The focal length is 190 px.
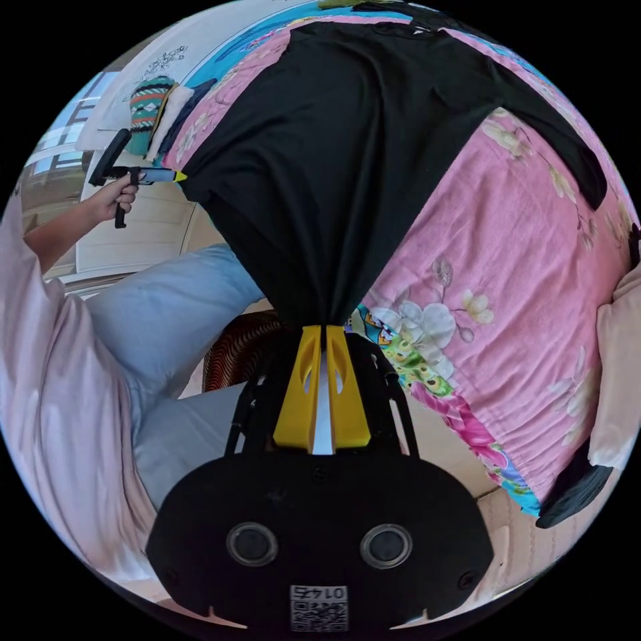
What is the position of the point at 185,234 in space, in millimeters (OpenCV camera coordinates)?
(-1186, -817, 1258)

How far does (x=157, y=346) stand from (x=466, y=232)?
45.5 cm

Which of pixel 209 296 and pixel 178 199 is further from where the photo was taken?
pixel 178 199

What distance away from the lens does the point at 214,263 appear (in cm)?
36.3

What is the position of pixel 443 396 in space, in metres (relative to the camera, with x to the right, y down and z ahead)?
(0.189, 0.105, 0.243)

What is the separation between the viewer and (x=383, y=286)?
222mm

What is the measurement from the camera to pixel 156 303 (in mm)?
242

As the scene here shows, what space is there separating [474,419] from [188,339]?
503mm

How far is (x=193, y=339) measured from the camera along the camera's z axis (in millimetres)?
305

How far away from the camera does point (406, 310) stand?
21.7 centimetres

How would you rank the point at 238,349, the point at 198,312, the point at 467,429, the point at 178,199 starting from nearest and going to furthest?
the point at 467,429 → the point at 198,312 → the point at 238,349 → the point at 178,199

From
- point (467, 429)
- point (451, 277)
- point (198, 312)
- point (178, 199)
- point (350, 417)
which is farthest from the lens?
point (178, 199)

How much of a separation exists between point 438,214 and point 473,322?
13.3 cm

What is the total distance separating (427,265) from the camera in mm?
187

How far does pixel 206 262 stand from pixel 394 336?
1.309 feet

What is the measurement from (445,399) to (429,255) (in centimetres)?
21.7

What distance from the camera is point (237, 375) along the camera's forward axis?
18.33 inches

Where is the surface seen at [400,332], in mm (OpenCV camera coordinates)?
(106, 5, 237)

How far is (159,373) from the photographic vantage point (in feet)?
0.761

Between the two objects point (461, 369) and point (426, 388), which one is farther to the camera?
point (426, 388)

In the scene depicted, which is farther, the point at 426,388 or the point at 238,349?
the point at 238,349

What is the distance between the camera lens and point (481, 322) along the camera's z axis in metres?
0.172
